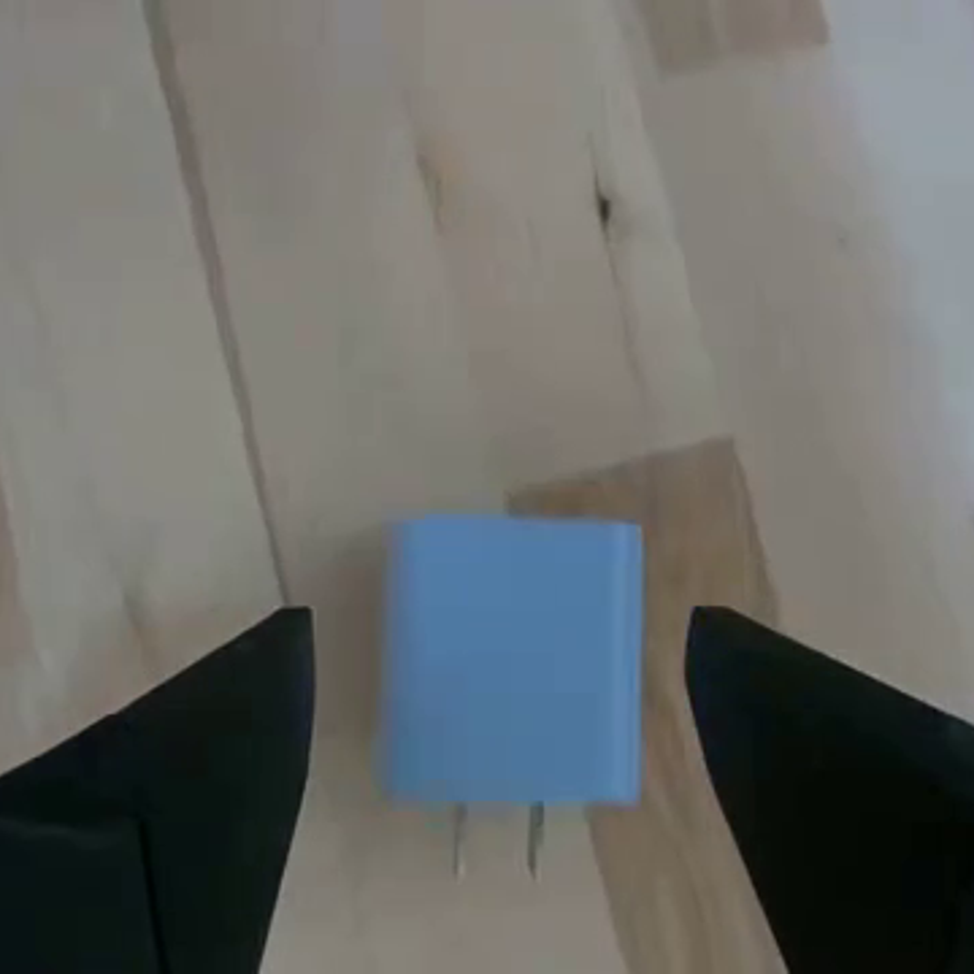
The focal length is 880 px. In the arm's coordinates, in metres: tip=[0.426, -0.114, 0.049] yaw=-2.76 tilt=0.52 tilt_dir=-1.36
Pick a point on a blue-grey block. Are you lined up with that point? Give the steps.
Blue-grey block: at (512, 664)
Where the gripper would land: (477, 647)
Gap right in the image ≈ 0.006 m
Gap up in the image ≈ -0.002 m
Image right, in the arm's axes = (cos(yaw), sin(yaw)) = (cos(-2.76), sin(-2.76)) = (-0.928, -0.372)
Image up, in the arm's axes = (-sin(yaw), cos(yaw)) = (0.372, -0.928)
Move = gap right × image right + gap up × image up = 0.006 × (-0.928, -0.372) + (-0.002) × (0.372, -0.928) = (-0.006, 0.000) m
New position = tip + move = (0.426, -0.114) + (-0.006, 0.000) = (0.420, -0.114) m
Length of the move = √((-0.006)² + 0.000²) = 0.006 m
Lined up (within 0.02 m)? 0.006 < 0.02, so yes
